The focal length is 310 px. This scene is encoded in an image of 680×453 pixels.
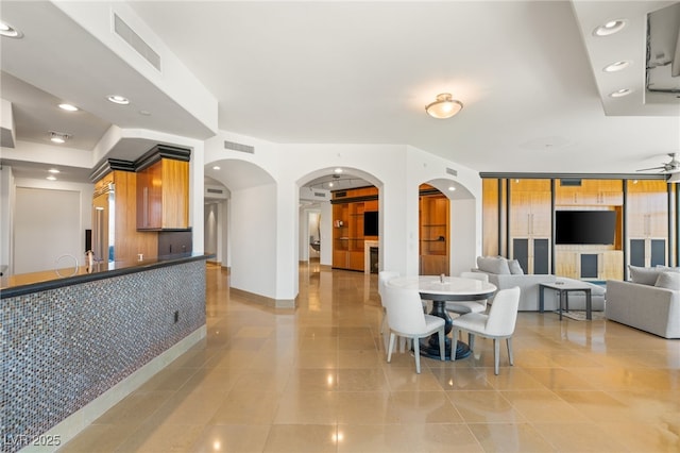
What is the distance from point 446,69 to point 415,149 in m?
3.04

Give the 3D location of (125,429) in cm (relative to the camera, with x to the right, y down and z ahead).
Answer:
(-158, 150, 232)

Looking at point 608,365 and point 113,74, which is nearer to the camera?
point 113,74

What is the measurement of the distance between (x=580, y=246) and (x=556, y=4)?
28.1 ft

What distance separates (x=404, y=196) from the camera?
5945mm

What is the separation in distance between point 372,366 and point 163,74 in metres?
3.53

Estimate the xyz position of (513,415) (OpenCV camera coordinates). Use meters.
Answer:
(1.39, 1.51, 2.51)

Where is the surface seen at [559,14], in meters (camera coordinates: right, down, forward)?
(1.66, -1.60, 2.36)

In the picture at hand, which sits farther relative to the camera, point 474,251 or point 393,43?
point 474,251

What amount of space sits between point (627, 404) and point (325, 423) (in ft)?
8.46

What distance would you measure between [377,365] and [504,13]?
11.2ft

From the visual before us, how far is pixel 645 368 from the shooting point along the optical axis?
3398 mm

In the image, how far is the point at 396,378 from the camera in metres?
3.14

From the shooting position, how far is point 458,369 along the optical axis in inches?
132

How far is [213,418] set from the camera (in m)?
2.45

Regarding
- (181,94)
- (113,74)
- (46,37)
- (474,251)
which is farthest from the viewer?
(474,251)

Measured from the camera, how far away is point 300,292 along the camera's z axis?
7.50 metres

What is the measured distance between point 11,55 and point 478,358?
198 inches

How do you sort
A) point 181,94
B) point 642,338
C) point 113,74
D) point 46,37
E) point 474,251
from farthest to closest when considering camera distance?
point 474,251 → point 642,338 → point 181,94 → point 113,74 → point 46,37

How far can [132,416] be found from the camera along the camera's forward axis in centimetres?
247

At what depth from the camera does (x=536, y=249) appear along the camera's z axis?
8.65 meters

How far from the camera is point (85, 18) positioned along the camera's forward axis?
6.41 feet

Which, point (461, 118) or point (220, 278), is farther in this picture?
point (220, 278)
